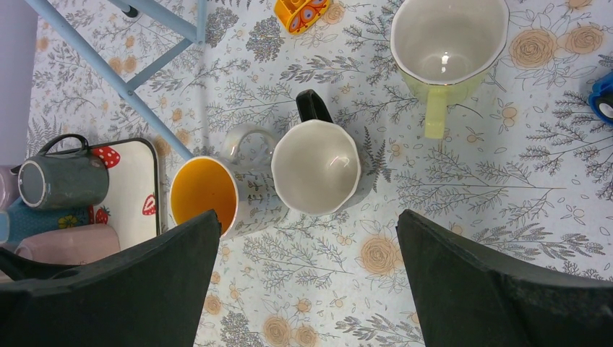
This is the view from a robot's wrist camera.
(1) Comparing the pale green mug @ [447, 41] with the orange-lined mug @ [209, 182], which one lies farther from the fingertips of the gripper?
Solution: the pale green mug
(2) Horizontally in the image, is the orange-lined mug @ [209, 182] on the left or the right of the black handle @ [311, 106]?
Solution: left
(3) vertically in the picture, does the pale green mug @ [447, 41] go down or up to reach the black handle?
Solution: down
